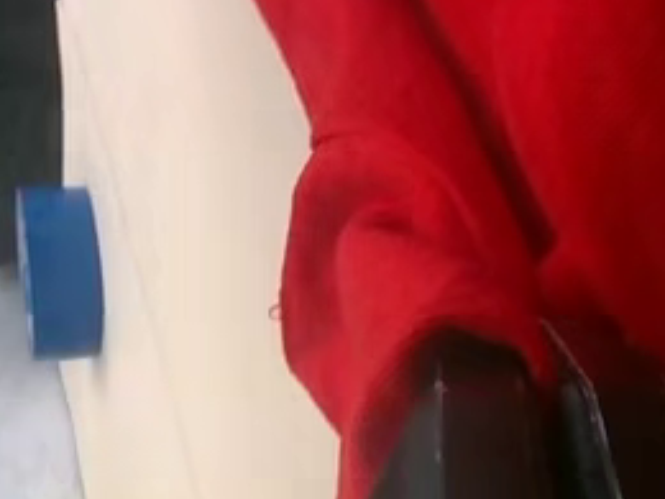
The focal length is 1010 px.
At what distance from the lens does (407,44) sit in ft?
0.420

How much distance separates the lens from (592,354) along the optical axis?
76mm

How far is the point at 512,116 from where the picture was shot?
9.7cm

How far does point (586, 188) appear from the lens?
86 mm

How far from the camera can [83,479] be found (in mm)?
808

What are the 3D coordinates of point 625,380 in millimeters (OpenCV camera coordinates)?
(21, 10, 72)

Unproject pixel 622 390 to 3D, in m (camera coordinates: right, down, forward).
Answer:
(0.021, 0.010, 0.071)

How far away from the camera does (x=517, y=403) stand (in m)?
0.071

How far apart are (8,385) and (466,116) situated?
2.747ft

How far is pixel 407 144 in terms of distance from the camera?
0.369ft

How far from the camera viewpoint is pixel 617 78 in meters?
0.081

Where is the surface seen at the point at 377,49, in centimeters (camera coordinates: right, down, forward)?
(0.6, -2.6, 13.0)

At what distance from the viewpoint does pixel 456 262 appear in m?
0.093

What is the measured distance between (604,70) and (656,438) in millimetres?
32

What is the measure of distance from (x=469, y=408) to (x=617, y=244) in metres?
0.023
